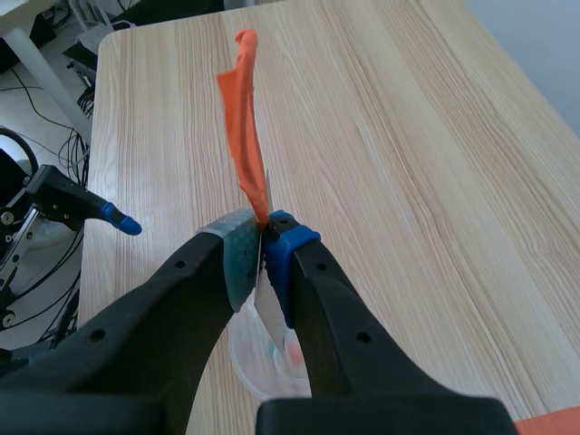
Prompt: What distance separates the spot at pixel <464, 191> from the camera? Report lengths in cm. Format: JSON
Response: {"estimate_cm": 41.0}

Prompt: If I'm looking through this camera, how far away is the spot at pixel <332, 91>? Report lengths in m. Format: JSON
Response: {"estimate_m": 0.496}

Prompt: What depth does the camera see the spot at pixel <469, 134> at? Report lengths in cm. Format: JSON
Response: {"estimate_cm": 45.2}

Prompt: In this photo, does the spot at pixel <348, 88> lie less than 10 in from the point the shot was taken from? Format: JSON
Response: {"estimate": false}

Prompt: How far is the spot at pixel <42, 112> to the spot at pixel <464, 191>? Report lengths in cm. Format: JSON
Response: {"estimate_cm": 164.1}

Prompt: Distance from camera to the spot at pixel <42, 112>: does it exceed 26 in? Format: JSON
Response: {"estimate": true}

